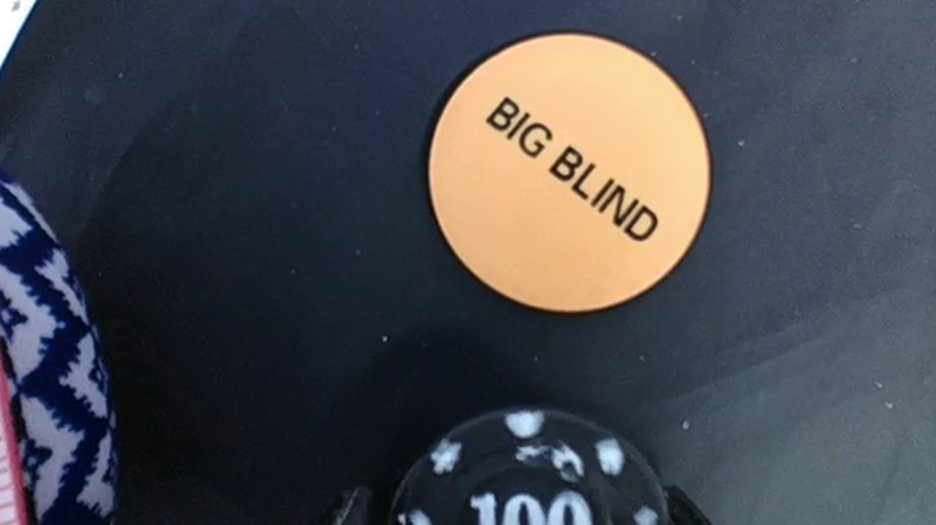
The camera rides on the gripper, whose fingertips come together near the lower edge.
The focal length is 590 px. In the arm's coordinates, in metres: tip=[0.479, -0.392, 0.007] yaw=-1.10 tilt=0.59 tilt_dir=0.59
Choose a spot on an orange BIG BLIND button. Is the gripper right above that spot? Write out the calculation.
Orange BIG BLIND button: pixel (569, 158)
Going straight down, the gripper lands at: (506, 515)
Error right in the image: about 0.011 m
Error up in the image: about 0.062 m
Image right, in the arm's axes = (cos(yaw), sin(yaw)) = (cos(-1.10), sin(-1.10)) = (0.454, -0.891)
Image up, in the arm's axes = (-sin(yaw), cos(yaw)) = (0.891, 0.454)
Move = error right * image right + error up * image up = 0.011 * (0.454, -0.891) + 0.062 * (0.891, 0.454) = (0.060, 0.018) m
Target = tip + move = (0.479, -0.392) + (0.060, 0.018) = (0.539, -0.374) m
Distance to move = sqrt(0.060^2 + 0.018^2) = 0.063 m
Lined up (within 0.02 m)? 0.063 >= 0.02, so no
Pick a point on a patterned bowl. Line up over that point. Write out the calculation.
Patterned bowl: pixel (33, 414)
Going straight down, the gripper lands at: (506, 515)
Error right in the image: about -0.054 m
Error up in the image: about 0.022 m
Image right, in the arm's axes = (cos(yaw), sin(yaw)) = (cos(-1.10), sin(-1.10)) = (0.454, -0.891)
Image up, in the arm's axes = (-sin(yaw), cos(yaw)) = (0.891, 0.454)
Move = error right * image right + error up * image up = -0.054 * (0.454, -0.891) + 0.022 * (0.891, 0.454) = (-0.005, 0.058) m
Target = tip + move = (0.479, -0.392) + (-0.005, 0.058) = (0.474, -0.334) m
Distance to move = sqrt((-0.005)^2 + 0.058^2) = 0.058 m
Lined up already (within 0.02 m)? 0.058 >= 0.02, so no
